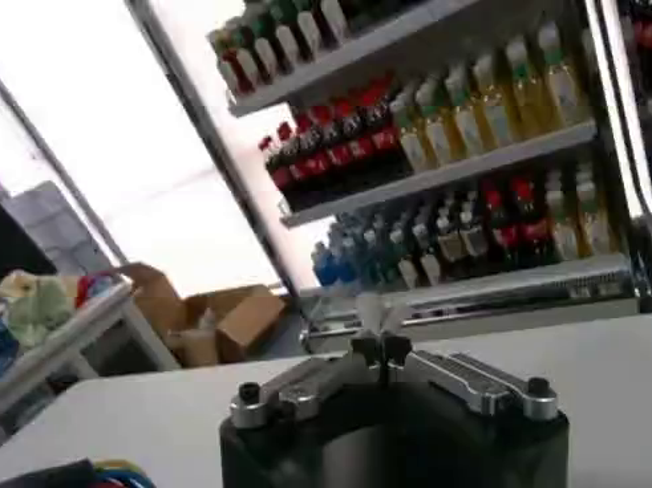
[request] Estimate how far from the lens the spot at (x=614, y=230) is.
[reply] 980 mm
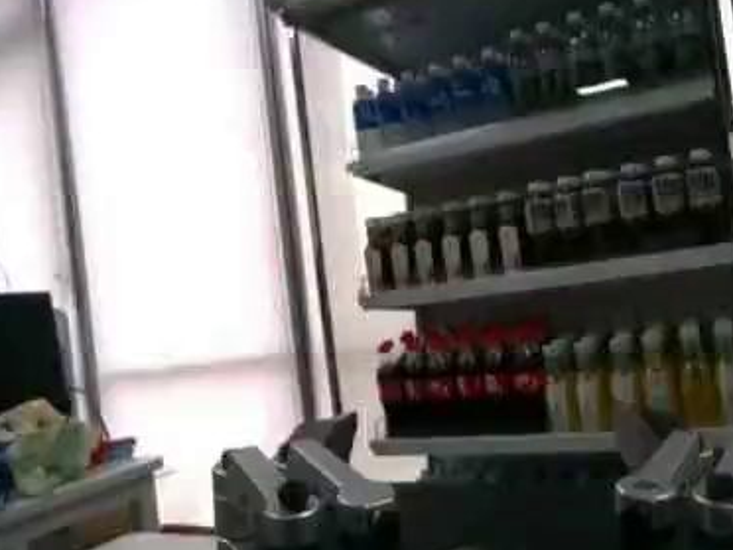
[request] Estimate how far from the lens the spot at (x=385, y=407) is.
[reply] 1637 mm
